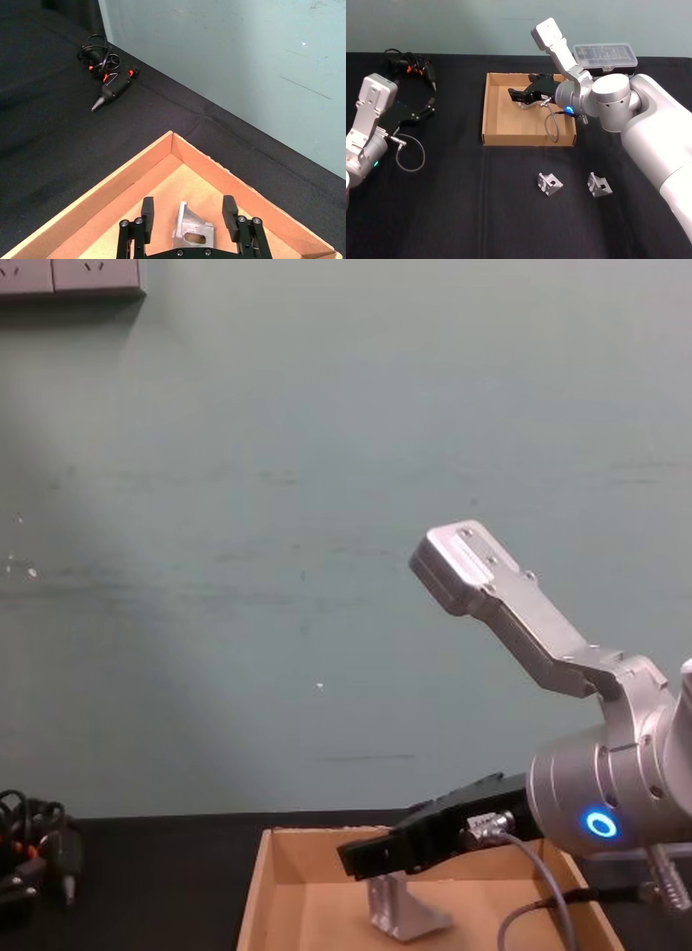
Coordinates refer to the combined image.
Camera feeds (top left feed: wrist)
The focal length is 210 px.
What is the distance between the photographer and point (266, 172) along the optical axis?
0.912 feet

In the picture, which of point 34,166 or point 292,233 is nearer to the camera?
point 292,233

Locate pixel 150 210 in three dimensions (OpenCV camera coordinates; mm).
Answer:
(-15, 55, 143)

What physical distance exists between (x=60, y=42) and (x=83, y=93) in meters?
0.196

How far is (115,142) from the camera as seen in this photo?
0.293 m

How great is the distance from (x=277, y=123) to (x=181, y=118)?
39.6 centimetres

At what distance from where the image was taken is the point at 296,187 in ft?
0.875

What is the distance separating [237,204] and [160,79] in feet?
0.834

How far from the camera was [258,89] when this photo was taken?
590 mm

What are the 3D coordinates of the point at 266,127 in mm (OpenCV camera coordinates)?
(283, -9, 641)

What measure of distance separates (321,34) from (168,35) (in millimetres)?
445

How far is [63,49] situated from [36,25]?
142 millimetres

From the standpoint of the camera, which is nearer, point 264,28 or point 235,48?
point 264,28

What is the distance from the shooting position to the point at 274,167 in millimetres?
283

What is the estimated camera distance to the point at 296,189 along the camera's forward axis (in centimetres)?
26.4

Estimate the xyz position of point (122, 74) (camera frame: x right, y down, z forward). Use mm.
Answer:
(-85, -94, 360)

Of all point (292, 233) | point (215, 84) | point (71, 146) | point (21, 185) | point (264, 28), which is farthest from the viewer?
point (215, 84)

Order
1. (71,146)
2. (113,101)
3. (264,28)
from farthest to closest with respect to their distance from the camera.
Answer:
(264,28)
(113,101)
(71,146)

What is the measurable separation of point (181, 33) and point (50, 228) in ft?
2.115

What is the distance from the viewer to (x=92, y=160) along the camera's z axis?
27.2 centimetres

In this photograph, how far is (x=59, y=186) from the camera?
244mm

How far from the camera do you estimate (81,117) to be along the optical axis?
318 mm

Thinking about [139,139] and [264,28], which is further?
[264,28]
